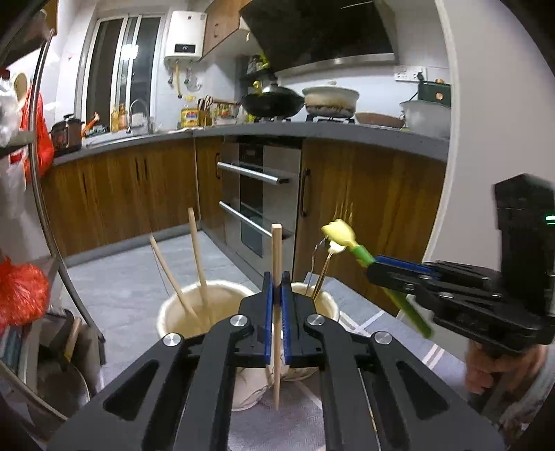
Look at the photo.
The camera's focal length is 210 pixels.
1. Which one is less deep in the scene, the smaller jar at pixel column 330, row 304 or the oven at pixel column 256, row 194?
smaller jar
2. Distance between the larger jar at pixel column 173, row 314 and the smaller jar at pixel column 330, row 304 please
[centimetres] Round it.
15
3. Is the larger jar at pixel column 173, row 314 nearer than 6.4 centimetres to the camera or not?
no
